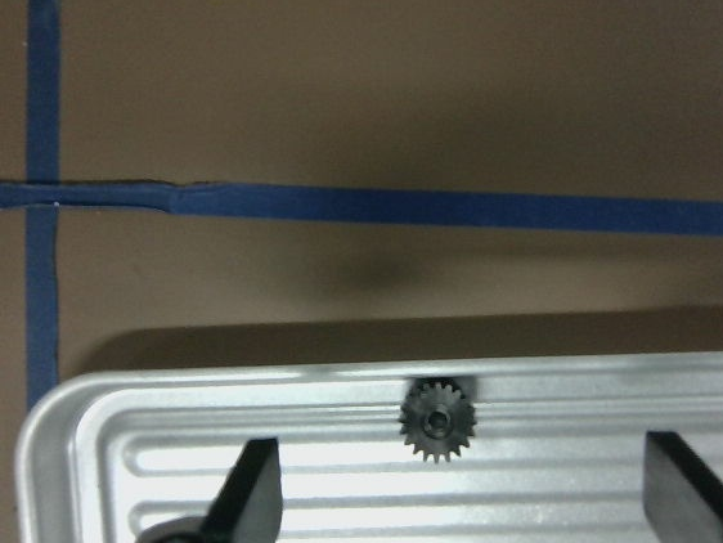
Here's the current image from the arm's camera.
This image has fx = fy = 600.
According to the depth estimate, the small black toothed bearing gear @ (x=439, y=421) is 6.4 in from the camera.
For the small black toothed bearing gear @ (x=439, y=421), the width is 0.8 in.
